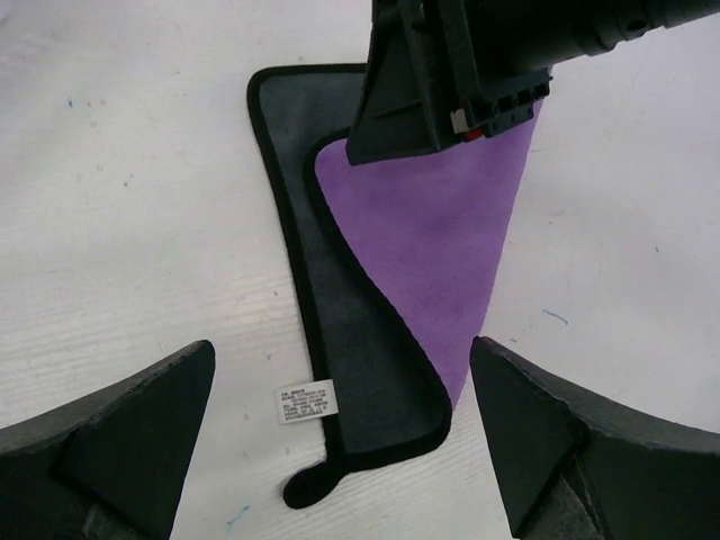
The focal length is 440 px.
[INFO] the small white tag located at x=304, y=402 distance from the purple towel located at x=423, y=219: 15.4 cm
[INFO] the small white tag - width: 2.0 cm
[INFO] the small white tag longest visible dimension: 3.5 cm
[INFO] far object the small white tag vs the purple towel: the purple towel
